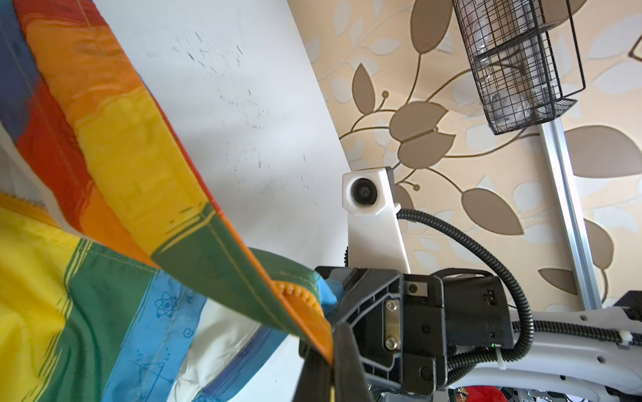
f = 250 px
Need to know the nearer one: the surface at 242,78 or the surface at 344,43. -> the surface at 242,78
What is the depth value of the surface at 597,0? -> about 38.9 centimeters
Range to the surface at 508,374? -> about 28.1 centimeters
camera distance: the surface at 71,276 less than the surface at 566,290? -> yes
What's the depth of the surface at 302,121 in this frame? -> about 50.7 centimeters
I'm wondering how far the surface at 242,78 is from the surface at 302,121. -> about 14.2 centimeters
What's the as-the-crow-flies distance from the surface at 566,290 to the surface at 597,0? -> about 54.2 centimeters
